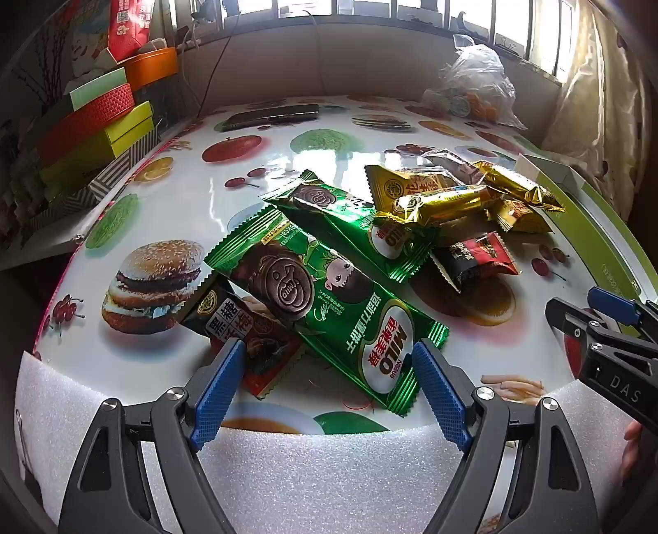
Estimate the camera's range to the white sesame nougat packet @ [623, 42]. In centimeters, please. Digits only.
No white sesame nougat packet in view.
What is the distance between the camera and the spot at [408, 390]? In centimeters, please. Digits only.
10.6
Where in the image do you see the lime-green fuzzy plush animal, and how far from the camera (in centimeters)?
No lime-green fuzzy plush animal in this image.
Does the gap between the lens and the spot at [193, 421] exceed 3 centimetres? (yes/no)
Yes.
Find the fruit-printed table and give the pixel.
[172, 192]
